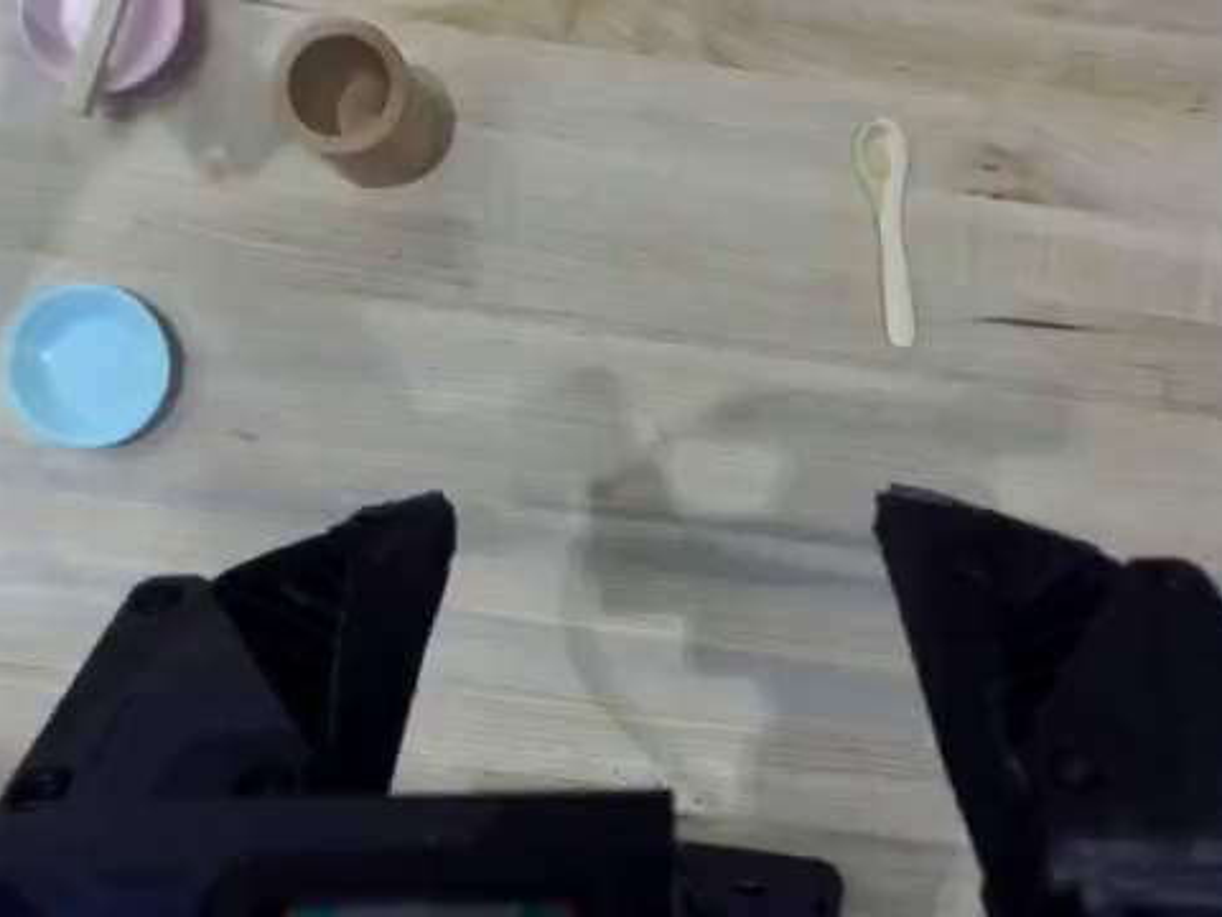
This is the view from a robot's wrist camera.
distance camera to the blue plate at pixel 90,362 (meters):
0.450
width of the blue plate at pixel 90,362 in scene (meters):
0.084
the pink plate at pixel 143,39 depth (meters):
0.445
